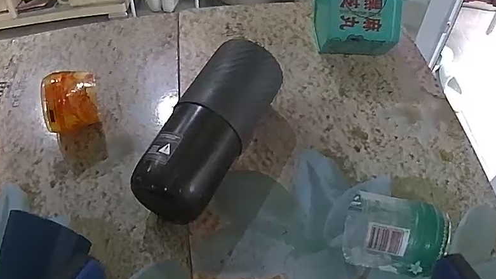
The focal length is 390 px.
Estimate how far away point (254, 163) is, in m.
0.388
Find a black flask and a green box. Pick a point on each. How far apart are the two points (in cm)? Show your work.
Black flask: at (179, 171), depth ≈ 30.0 cm
Green box: at (359, 5), depth ≈ 41.8 cm
Difference across the image ≈ 25.0 cm
Depth difference = 41.8 - 30.0 = 11.8 cm
Total distance = √(difference across the image² + depth difference²) = √(25.0² + 11.8²) = 27.6 cm
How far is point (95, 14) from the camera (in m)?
1.626
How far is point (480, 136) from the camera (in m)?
1.435
